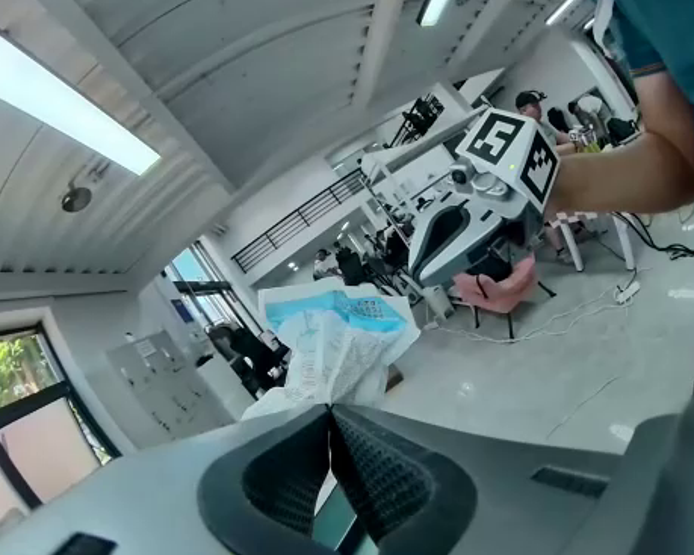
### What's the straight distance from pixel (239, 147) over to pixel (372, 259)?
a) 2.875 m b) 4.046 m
a

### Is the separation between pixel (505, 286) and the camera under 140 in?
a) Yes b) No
a

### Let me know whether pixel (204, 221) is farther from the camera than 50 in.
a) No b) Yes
b

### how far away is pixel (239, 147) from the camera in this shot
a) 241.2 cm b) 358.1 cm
a

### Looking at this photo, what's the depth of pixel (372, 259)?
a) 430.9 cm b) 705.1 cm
a

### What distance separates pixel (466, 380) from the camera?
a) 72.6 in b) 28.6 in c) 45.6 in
a

